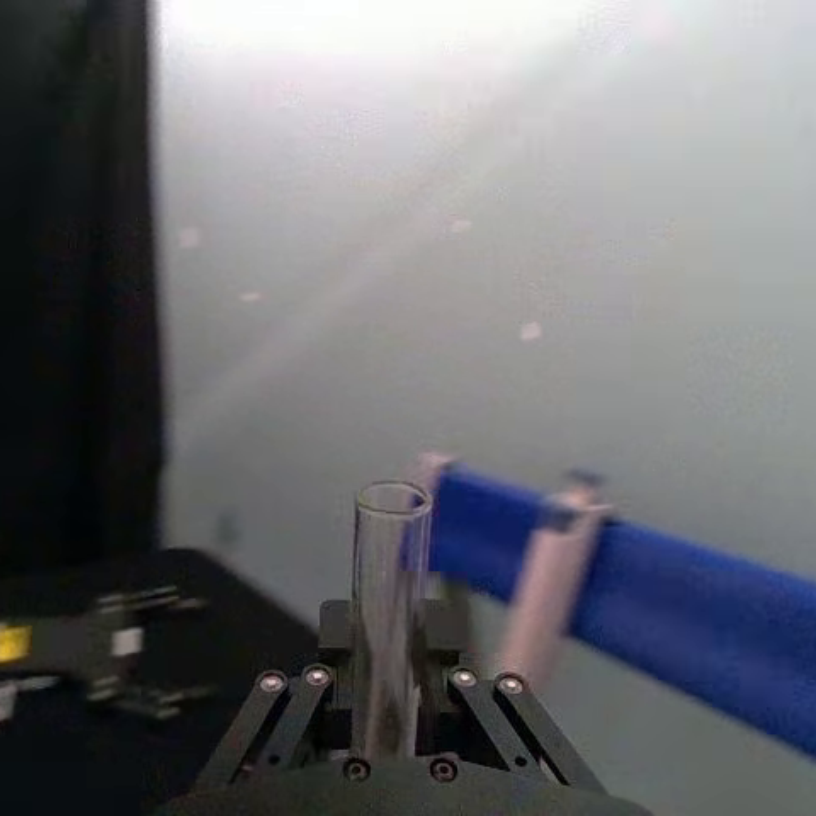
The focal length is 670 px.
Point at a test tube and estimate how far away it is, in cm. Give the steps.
Pixel: (383, 697)
Opposite edges: (352, 618), (421, 621)
Size in pixels = sqrt((421 - 352)^2 + (621 - 618)^2) = 69 px
True size ≈ 1.5 cm
Distance = focal length * true size / size in pixels = 670 * 1.5 / 69 = 14.6 cm
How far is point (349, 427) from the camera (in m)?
0.711
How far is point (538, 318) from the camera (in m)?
0.516
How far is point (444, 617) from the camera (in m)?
0.147
